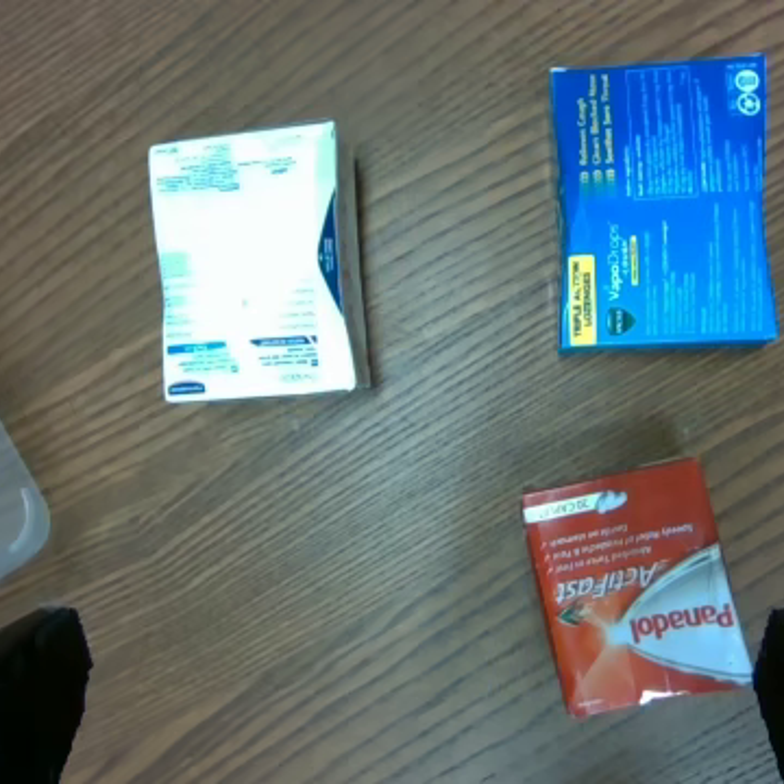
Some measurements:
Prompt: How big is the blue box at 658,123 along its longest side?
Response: 111 millimetres

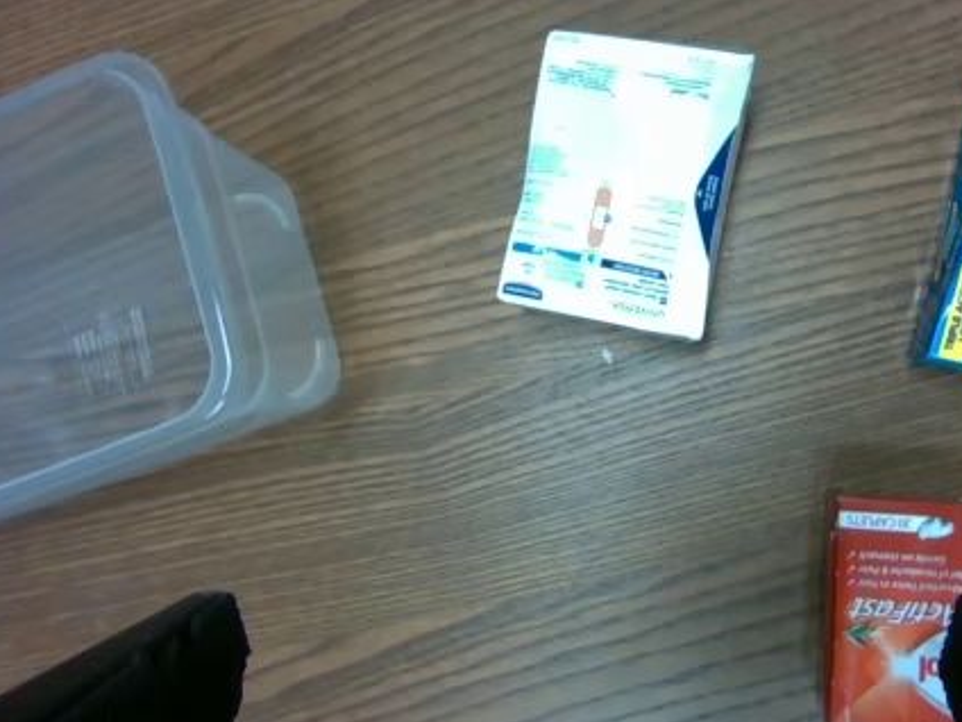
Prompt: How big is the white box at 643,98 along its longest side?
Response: 107 millimetres

